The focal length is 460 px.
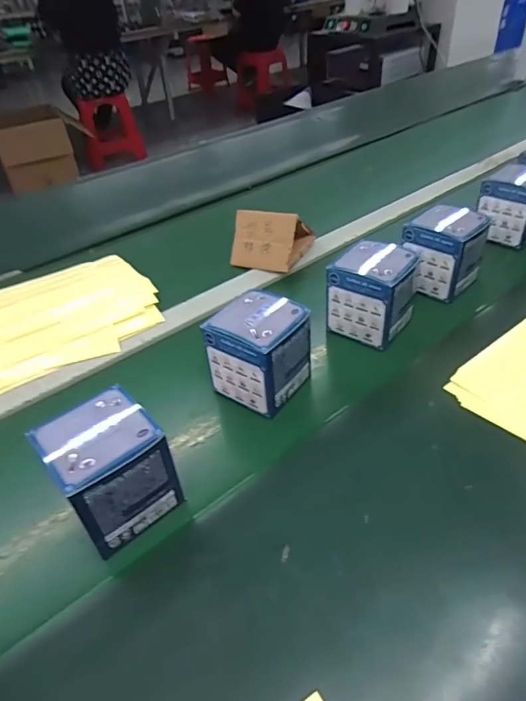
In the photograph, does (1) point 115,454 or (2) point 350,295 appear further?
(2) point 350,295

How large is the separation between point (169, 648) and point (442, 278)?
0.51 m

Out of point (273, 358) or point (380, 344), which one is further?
point (380, 344)

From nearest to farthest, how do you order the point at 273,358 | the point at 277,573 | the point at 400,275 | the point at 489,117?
the point at 277,573
the point at 273,358
the point at 400,275
the point at 489,117

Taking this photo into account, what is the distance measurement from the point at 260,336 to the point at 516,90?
1552 mm

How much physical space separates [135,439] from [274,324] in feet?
0.58

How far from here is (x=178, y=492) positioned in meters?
0.41

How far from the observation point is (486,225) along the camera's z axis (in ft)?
1.90

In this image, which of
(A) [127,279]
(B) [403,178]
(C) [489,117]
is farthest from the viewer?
(B) [403,178]

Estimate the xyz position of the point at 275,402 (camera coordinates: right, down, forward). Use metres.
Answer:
(0.013, 0.054, 0.477)

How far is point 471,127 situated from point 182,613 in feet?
6.01

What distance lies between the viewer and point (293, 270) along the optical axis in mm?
710

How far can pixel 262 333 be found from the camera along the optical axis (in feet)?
1.46

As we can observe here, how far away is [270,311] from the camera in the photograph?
1.541ft

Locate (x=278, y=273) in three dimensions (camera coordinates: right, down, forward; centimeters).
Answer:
(2.3, -11.5, 69.0)

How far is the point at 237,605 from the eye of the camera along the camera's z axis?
33.7cm

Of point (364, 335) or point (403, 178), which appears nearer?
point (364, 335)

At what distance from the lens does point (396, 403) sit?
1.625ft

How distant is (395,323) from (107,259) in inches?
18.31

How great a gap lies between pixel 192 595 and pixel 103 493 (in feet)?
0.33

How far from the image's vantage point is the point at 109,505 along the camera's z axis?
35.1 cm

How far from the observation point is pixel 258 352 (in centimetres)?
43.0

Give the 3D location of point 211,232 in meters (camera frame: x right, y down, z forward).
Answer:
(-0.124, -0.285, 1.121)
